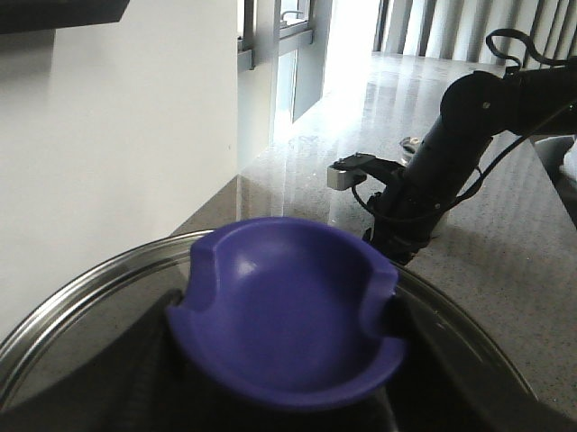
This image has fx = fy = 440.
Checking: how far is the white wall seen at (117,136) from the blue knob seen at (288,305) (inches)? around 16.1 inches
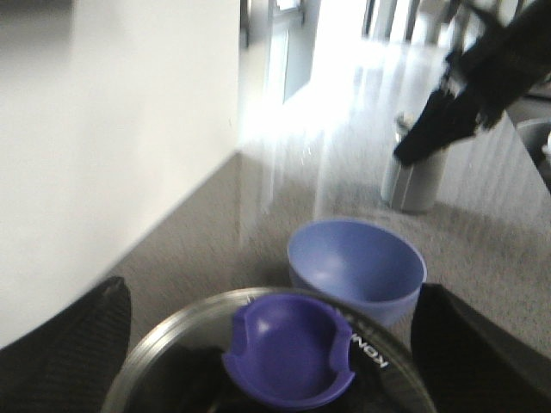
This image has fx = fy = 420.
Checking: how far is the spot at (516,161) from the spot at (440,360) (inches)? around 37.1 inches
